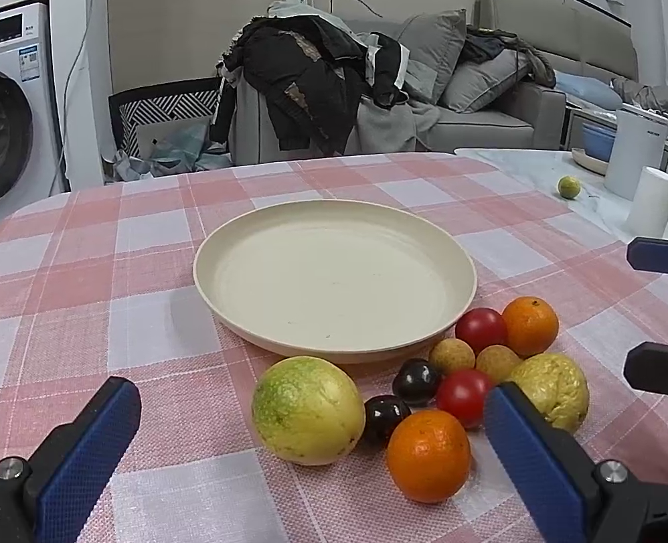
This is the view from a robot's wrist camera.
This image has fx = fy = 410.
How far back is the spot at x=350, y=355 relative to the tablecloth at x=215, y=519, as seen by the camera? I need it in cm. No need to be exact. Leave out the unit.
6
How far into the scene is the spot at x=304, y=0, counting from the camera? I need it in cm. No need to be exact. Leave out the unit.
155
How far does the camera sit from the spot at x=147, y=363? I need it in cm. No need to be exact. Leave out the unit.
22
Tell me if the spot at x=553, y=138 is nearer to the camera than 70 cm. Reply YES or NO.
NO
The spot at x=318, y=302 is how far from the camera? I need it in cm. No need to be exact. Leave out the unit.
28
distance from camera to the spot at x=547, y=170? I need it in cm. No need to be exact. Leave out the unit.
93
